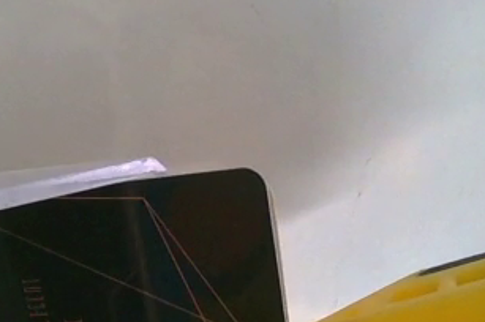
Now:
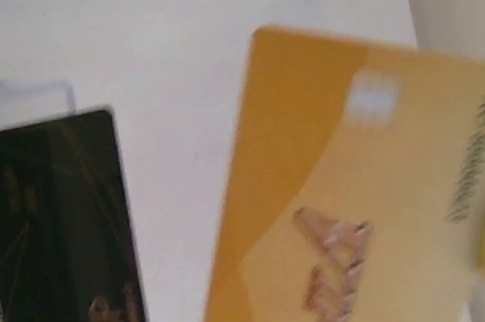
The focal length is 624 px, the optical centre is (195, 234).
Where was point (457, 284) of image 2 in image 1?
moved
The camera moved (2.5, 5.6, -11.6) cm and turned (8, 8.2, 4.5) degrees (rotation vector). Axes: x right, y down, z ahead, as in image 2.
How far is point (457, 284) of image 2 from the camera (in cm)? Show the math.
Same point in image 1: it moved, so can't triangulate
Depth by eye ≈ 12.3 cm
